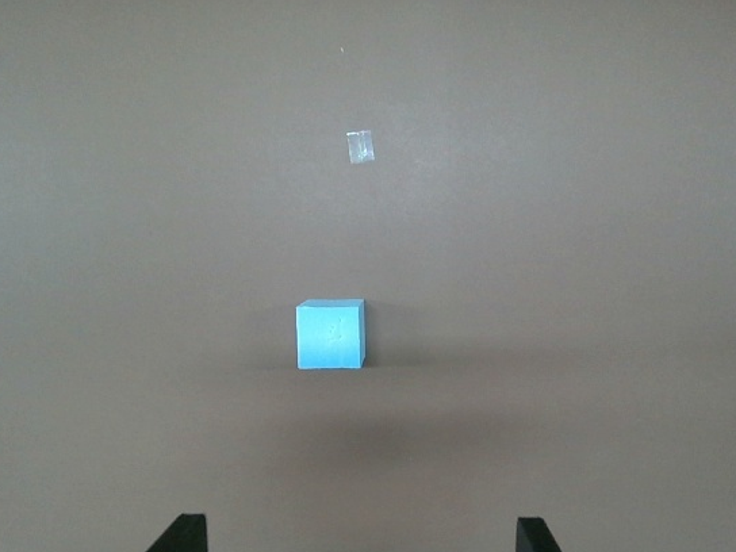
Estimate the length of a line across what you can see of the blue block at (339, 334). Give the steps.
Real size ≈ 6.3 cm
Endpoints: (296, 334), (364, 334)
Size in pixels = 364 - 296 = 68 px
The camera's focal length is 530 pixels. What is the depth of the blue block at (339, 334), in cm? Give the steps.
Distance = focal length · real size / size in pixels = 530 · 6.3 / 68 = 49.1 cm
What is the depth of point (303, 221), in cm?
53.1
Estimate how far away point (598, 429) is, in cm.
56.2
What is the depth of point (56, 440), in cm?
57.8
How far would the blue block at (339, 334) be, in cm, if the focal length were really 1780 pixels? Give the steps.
Distance = focal length · real size / size in pixels = 1780 · 6.3 / 68 = 164.9 cm
